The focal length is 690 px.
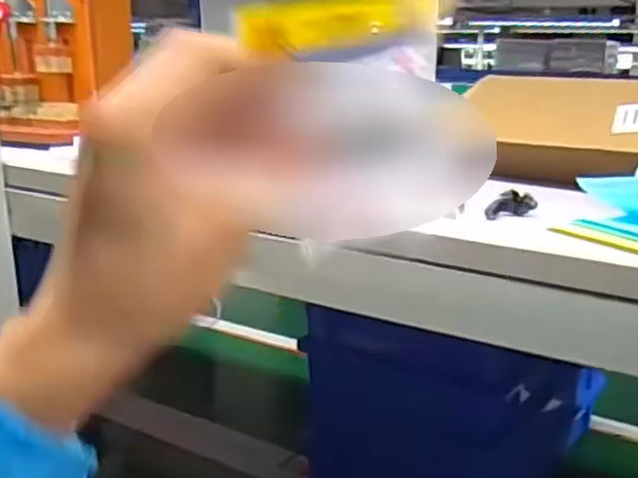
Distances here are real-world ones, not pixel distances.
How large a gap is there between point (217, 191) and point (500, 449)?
0.712 metres

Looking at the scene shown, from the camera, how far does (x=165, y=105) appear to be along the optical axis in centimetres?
25.8

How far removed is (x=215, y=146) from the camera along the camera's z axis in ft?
0.889

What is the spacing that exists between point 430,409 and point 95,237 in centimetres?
71.3

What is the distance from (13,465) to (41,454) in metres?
0.010

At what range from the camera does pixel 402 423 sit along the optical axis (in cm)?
90.0

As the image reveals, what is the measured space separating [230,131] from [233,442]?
2.773 feet

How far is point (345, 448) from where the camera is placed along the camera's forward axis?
2.977ft

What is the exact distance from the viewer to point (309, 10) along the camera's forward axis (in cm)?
29.1

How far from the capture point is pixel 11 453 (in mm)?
252

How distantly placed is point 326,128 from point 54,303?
121mm

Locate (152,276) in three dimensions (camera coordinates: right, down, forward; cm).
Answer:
(-5.8, 1.4, 25.9)

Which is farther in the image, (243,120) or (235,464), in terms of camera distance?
(235,464)

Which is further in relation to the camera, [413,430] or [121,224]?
[413,430]

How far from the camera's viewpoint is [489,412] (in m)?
0.872

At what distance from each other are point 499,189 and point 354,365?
51.4 cm

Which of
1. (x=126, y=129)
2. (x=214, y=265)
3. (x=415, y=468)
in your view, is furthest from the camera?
(x=415, y=468)

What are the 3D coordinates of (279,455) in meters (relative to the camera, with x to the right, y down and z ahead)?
(-0.055, 0.315, 1.023)

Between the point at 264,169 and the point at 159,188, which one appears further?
the point at 264,169

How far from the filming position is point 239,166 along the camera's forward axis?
0.909 feet

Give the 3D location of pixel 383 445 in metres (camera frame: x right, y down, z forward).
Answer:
(0.085, 0.271, 0.901)

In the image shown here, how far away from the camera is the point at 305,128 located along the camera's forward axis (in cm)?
29.0

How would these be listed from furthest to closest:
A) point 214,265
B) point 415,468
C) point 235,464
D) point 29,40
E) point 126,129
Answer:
point 235,464, point 415,468, point 29,40, point 214,265, point 126,129
